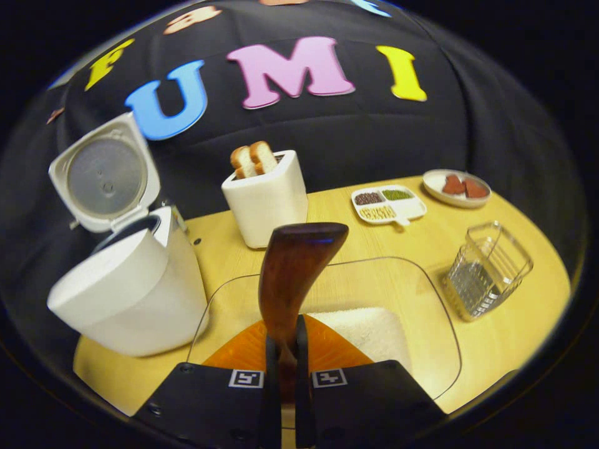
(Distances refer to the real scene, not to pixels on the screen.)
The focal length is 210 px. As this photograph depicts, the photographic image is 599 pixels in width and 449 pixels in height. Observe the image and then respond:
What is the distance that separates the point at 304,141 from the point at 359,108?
22.5 centimetres

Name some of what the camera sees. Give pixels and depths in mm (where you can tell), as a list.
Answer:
- wooden spoon [294, 274]: 79 mm
- rice [366, 330]
- clear tray [435, 299]

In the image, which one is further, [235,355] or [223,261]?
[223,261]

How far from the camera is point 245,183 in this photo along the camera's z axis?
323 mm

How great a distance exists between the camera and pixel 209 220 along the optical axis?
1.926 feet

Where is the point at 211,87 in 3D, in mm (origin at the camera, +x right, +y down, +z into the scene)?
(-268, -503, 444)

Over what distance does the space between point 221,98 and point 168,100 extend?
8.27 inches

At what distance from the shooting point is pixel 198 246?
1.549 feet

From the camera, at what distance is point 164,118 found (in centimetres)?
47.2

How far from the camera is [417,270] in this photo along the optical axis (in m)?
0.276

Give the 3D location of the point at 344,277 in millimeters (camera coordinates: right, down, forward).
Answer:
(73, 96, 302)

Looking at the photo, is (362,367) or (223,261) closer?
(362,367)

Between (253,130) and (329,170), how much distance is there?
0.946ft

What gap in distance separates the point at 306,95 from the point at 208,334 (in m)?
0.706

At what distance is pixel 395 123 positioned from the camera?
538 mm

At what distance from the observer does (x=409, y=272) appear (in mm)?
278

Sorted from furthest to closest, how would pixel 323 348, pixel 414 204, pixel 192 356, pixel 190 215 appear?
pixel 190 215, pixel 414 204, pixel 192 356, pixel 323 348

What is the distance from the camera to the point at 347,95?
1.600 ft
